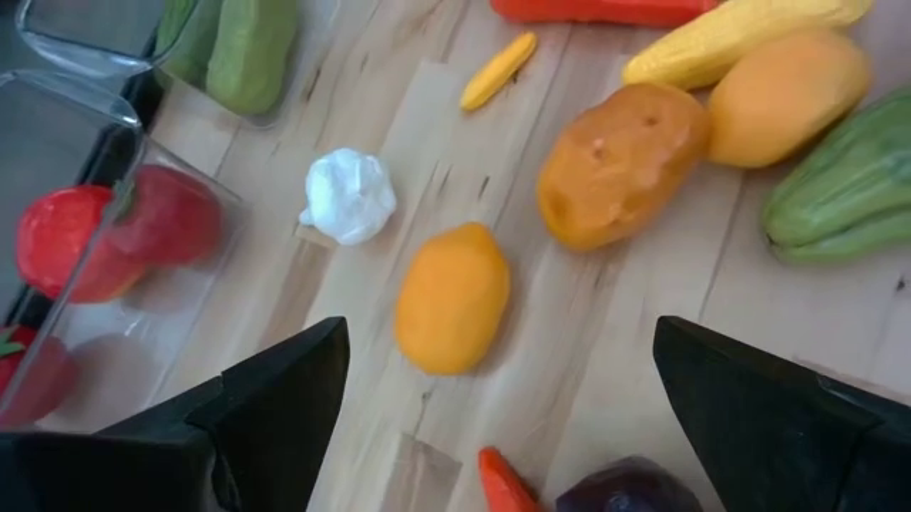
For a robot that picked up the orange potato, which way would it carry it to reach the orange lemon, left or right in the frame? Left
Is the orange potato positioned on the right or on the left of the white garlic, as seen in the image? Right
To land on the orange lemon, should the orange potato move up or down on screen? Down
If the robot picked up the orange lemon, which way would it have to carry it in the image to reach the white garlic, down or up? Up
